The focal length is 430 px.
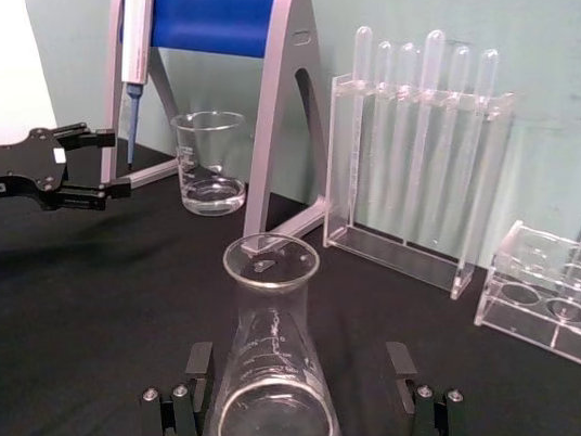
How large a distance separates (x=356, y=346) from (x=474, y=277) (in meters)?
0.163

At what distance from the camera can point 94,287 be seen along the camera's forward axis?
1.354 feet

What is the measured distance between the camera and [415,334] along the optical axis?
14.37 inches

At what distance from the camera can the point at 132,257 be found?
0.461 m

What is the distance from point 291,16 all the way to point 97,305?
317mm

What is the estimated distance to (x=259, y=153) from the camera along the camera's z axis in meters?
0.421

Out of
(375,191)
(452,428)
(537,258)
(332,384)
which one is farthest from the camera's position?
(375,191)

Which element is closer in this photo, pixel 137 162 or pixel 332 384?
pixel 332 384

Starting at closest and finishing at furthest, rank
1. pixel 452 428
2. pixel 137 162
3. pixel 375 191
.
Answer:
pixel 452 428, pixel 375 191, pixel 137 162

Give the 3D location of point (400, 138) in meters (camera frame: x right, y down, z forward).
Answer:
(0.116, -0.084, 0.454)

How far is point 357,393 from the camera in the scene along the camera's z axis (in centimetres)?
31.1

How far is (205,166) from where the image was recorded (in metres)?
0.520

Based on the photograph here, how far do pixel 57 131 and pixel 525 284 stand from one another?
467 millimetres

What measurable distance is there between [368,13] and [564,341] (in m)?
0.352

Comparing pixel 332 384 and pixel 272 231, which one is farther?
pixel 272 231

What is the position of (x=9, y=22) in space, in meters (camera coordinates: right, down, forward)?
(-0.594, -0.414, 0.881)

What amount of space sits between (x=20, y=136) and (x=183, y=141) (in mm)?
696

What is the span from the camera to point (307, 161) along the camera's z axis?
559 mm

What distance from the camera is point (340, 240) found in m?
0.490

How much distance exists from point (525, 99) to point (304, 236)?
260 millimetres

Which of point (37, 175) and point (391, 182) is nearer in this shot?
point (37, 175)

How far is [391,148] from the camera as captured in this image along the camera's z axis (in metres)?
0.466

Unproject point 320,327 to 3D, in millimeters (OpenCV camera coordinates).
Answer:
(26, 95, 372)
